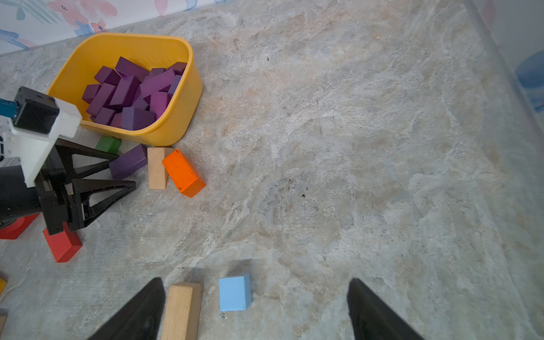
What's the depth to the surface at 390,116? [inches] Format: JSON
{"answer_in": 12.7}
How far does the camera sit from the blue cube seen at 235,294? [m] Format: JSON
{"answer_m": 0.234}
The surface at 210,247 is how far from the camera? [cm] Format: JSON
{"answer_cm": 28.4}
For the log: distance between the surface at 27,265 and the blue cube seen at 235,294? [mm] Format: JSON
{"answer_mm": 364}
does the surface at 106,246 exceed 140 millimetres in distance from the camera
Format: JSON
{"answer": true}
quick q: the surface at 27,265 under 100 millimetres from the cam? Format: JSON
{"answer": false}
